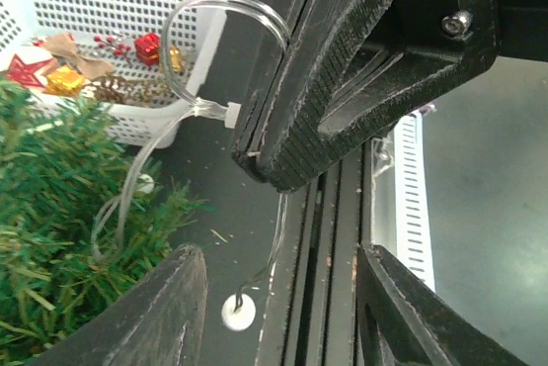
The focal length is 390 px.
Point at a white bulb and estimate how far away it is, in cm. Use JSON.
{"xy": [237, 320], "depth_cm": 36.8}
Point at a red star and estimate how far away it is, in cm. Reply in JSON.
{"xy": [20, 71], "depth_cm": 50.9}
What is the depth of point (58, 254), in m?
0.162
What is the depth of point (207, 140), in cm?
50.8
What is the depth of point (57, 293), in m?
0.150
